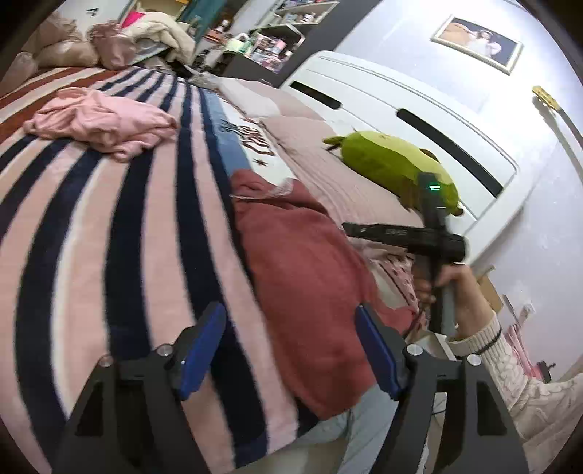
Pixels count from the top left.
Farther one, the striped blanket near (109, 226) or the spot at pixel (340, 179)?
The spot at pixel (340, 179)
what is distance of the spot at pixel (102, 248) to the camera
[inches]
About 4.8 inches
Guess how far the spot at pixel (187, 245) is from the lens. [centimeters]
About 18.2 centimeters
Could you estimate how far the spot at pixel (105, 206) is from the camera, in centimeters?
About 14.5 centimeters
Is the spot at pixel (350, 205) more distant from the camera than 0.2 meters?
Yes
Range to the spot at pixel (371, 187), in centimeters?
About 47.6 centimeters
